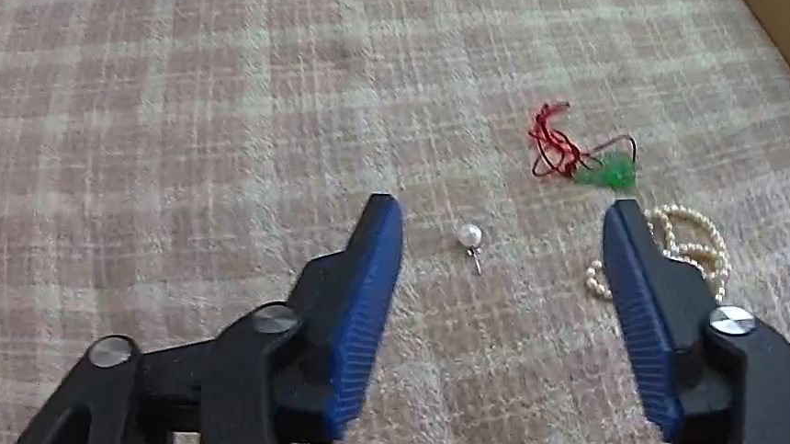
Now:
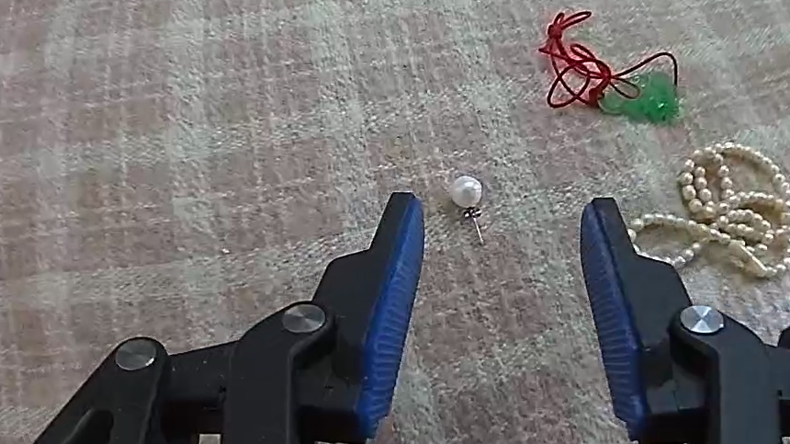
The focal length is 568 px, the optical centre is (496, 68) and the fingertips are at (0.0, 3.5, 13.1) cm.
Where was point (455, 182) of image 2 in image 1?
[462, 228]
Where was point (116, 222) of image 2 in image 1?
[204, 247]
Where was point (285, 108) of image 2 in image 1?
[336, 169]
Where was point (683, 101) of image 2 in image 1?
[639, 173]
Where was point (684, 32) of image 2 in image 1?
[645, 118]
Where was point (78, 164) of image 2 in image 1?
[172, 202]
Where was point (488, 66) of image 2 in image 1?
[488, 143]
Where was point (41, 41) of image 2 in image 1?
[134, 103]
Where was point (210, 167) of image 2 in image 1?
[279, 210]
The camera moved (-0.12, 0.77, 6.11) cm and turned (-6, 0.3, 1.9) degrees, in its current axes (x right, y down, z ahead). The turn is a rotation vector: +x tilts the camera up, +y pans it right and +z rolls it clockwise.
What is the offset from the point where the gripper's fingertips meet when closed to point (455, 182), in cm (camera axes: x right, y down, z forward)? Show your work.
Same point in image 1: (462, 228)
Lens distortion: too large to triangulate
Estimated depth: about 15.9 cm
Right of the camera = (x - centre x) * depth / focal length = (455 - 496) * 15.9 / 568 = -1.1 cm
Down from the camera = (y - centre y) * depth / focal length = (182 - 68) * 15.9 / 568 = 3.2 cm
Offset = (right, down, depth) - fingertips = (-1.1, 3.2, 15.9) - (0.0, 3.5, 13.1) = (-1.1, -0.3, 2.8) cm
Between the fingers? no
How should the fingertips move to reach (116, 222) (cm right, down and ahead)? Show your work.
Same point in image 1: (204, 247)
Lens distortion: too large to triangulate
Estimated depth: about 13.1 cm
Right of the camera: about -10.9 cm
Down from the camera: about 4.4 cm
Offset = (right, down, depth) - fingertips = (-10.9, 4.4, 13.1) - (0.0, 3.5, 13.1) = (-10.9, 0.9, 0.0) cm
Between the fingers? no
